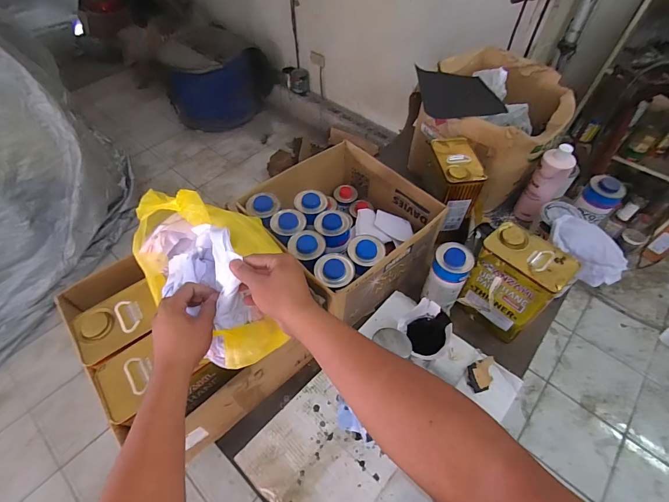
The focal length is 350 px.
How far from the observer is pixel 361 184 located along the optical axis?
103.7 centimetres

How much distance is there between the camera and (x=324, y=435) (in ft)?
2.331

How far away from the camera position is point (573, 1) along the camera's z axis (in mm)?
1207

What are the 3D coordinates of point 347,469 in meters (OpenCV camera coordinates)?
(0.025, 0.423, 0.672)

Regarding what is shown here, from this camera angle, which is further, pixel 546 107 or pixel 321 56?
pixel 321 56

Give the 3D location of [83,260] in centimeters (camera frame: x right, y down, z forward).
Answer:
(-123.4, 4.7, 170.1)

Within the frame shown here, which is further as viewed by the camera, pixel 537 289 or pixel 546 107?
pixel 546 107

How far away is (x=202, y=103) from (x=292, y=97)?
60.3 centimetres

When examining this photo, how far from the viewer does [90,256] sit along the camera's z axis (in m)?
1.732

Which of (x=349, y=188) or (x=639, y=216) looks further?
(x=639, y=216)

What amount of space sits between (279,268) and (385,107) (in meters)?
1.839

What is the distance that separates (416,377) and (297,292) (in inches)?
6.33

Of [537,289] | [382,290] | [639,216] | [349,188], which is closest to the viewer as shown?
[537,289]

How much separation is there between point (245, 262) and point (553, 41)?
152.8 cm

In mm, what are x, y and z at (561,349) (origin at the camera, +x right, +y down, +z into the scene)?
(1017, 442, 1549)

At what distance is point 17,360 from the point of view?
140.7cm

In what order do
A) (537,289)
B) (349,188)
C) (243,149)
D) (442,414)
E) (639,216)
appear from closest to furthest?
1. (442,414)
2. (537,289)
3. (349,188)
4. (639,216)
5. (243,149)

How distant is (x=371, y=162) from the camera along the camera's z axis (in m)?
0.955

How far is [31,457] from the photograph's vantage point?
1.269 m

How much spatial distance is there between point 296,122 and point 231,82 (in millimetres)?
496

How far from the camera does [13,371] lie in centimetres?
140.3

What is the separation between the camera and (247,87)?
2.382m

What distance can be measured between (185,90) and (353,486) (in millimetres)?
2359
